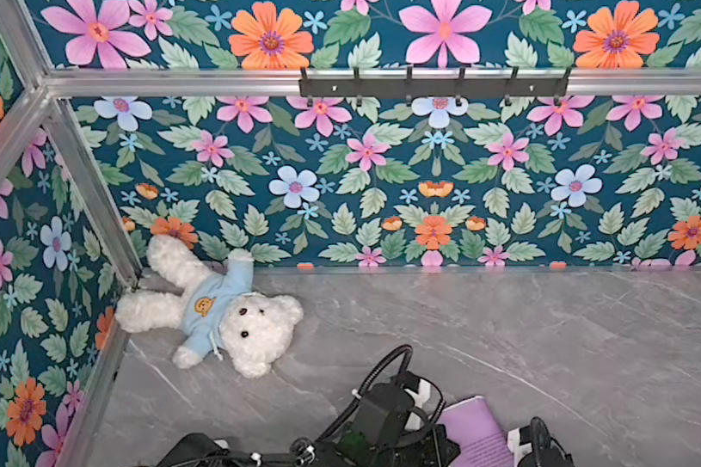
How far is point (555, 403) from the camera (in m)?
1.036
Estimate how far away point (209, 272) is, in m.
1.106
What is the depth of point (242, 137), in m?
1.037
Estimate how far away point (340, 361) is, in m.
1.074
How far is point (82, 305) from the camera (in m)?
1.111
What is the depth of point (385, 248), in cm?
122.2
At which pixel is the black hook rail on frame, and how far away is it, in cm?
(357, 87), 93.2 cm
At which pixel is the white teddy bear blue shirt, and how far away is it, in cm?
(217, 309), 105.5 cm
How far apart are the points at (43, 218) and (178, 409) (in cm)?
36.9
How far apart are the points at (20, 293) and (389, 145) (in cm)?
61.4
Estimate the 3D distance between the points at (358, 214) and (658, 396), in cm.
61.3
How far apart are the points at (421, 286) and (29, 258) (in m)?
0.658
